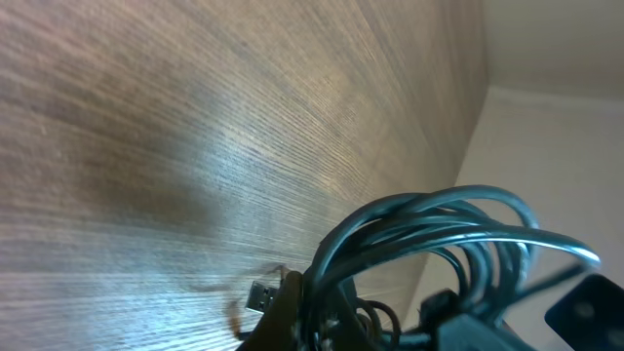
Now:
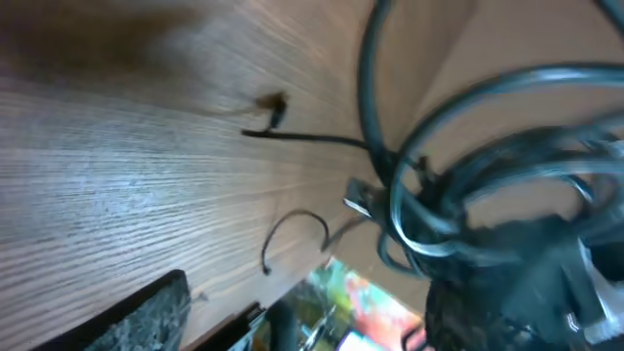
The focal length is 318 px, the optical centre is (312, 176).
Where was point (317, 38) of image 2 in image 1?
[323, 171]
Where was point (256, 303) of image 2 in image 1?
out of view
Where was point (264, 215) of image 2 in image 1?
hidden
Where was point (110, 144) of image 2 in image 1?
[155, 267]
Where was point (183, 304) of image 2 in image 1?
on the gripper
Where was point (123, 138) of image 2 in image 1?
[165, 262]
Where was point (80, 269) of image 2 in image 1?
out of view
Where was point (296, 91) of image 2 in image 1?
[310, 214]
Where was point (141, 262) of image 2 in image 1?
out of view
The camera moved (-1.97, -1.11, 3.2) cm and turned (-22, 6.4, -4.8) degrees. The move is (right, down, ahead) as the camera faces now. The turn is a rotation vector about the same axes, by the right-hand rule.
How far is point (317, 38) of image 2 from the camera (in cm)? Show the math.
Match in image 1: (323, 171)
Lens distortion: small
With the camera's turn undone = (323, 171) rotated by (22, -6.4, 4.8) degrees = (292, 41)
Shift in x = 292 - 317 = -25 px
Pixels from centre = 292 - 312 = -20 px
Depth = (focal length · move right - pixels from centre · move ahead) / shift = (318 · (-1.97) - (-20) · 3.2) / (-25) = (-626.46 - (-64)) / (-25) = -562.46 / (-25) = 22.5 cm
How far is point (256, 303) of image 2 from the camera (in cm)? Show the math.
Match in image 1: out of view, so can't triangulate
Estimated depth ≈ 48.4 cm
